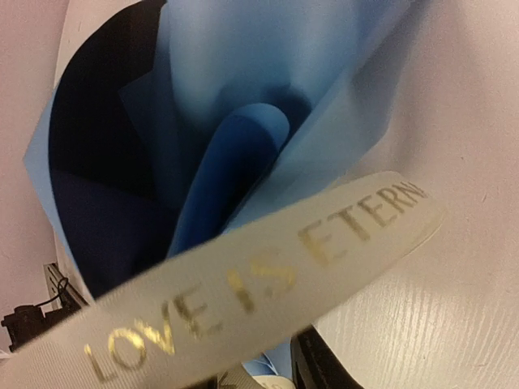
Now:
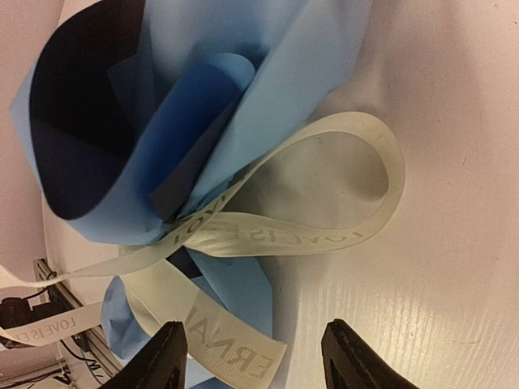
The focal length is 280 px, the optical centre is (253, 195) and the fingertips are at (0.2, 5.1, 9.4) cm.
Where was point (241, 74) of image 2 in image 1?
[276, 130]
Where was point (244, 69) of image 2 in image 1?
[279, 124]
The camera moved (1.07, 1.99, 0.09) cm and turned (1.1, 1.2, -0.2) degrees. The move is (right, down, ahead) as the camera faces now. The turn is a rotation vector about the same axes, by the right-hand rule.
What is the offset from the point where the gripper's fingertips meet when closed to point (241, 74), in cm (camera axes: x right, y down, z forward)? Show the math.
Same point in image 1: (276, 130)
Lens distortion: too large to triangulate
Depth ≈ 8.4 cm
Right of the camera ≈ -0.4 cm
Down from the camera ≈ -3.9 cm
Offset = (right, down, depth) − fingertips = (-0.4, -3.9, 8.4) − (0.2, 5.1, 9.4) = (-0.6, -9.0, -1.0) cm
Between the fingers? no
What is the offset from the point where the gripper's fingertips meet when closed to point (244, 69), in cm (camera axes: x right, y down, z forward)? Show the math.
Same point in image 1: (279, 124)
Lens distortion: too large to triangulate
Depth ≈ 8.5 cm
Right of the camera ≈ -0.3 cm
Down from the camera ≈ -4.1 cm
Offset = (right, down, depth) − fingertips = (-0.3, -4.1, 8.5) − (0.2, 5.1, 9.4) = (-0.5, -9.2, -0.9) cm
Between the fingers? no
